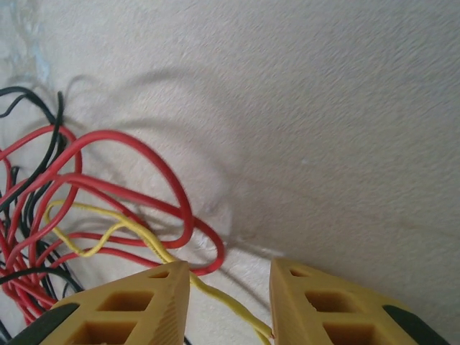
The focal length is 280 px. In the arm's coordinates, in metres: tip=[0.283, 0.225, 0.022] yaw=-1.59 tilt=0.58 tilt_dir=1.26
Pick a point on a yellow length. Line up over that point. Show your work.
Yellow length: pixel (152, 242)
Going straight down, the gripper lands at: (247, 255)
Error right in the image ≈ -0.040 m
Error up in the image ≈ -0.004 m
Image right, in the arm's axes = (cos(yaw), sin(yaw)) = (cos(-1.59), sin(-1.59)) = (-0.019, -1.000)
Image up, in the arm's axes = (-sin(yaw), cos(yaw)) = (1.000, -0.019)
Move = error right × image right + error up × image up = -0.040 × (-0.019, -1.000) + (-0.004) × (1.000, -0.019) = (-0.003, 0.040) m
Target = tip + move = (0.283, 0.225) + (-0.003, 0.040) = (0.280, 0.265) m
Distance to move = √((-0.003)² + 0.040²) = 0.040 m
Lined up before moving (within 0.02 m)? 0.040 ≥ 0.02, so no
